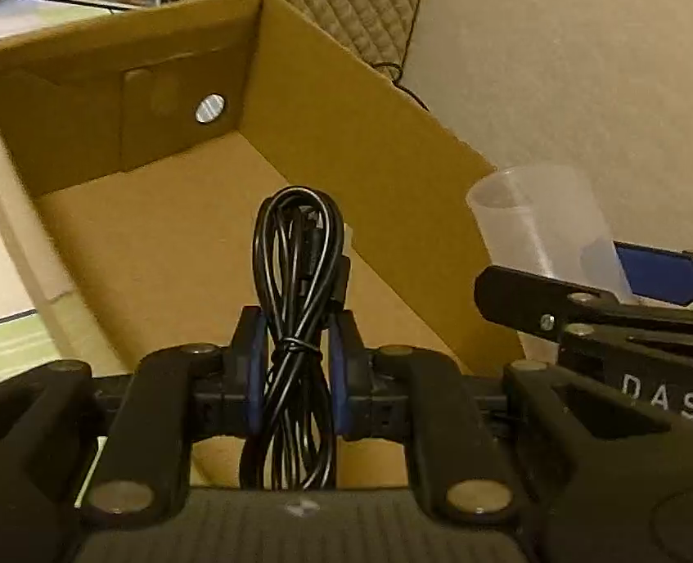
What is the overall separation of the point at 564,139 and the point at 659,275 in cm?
64.9

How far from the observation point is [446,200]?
34.6 centimetres

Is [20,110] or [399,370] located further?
[20,110]

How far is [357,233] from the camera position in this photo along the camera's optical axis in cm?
42.5

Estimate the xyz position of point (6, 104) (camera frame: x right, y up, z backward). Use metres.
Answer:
(-0.198, 0.098, -0.306)

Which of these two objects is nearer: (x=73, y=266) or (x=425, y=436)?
(x=425, y=436)

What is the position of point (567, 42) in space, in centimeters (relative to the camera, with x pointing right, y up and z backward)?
(30.4, 30.9, -74.1)

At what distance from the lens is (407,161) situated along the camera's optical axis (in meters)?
0.36

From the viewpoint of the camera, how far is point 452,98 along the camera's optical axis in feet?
3.07

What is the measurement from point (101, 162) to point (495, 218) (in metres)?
0.29

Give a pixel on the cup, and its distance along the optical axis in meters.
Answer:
(542, 220), 0.208 meters

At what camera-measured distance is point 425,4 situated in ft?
2.96

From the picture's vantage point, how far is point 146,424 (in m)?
0.08

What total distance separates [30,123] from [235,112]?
0.560 ft

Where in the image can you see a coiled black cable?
(299, 277)

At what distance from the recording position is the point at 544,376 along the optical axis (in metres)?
0.10

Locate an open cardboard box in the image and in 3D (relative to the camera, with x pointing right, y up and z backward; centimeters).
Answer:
[170, 65], at (-11.5, 14.0, -37.1)

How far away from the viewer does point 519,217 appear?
0.21 m

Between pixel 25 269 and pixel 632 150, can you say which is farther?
pixel 632 150

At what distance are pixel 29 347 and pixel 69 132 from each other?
0.461 feet
